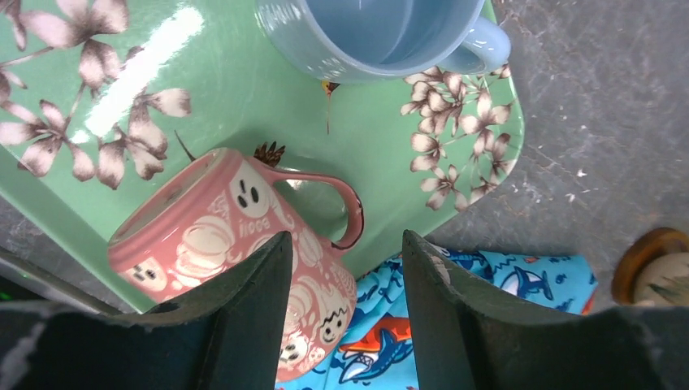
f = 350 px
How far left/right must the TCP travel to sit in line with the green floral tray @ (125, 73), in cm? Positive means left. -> 12.3
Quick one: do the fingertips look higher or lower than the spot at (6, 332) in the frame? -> higher
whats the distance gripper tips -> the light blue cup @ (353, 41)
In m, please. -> 0.137
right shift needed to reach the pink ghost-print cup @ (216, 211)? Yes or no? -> no
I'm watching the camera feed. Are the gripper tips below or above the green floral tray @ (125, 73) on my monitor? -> below
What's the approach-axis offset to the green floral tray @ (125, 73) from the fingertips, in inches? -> 3.9
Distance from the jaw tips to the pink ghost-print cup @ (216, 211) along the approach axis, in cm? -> 1.4
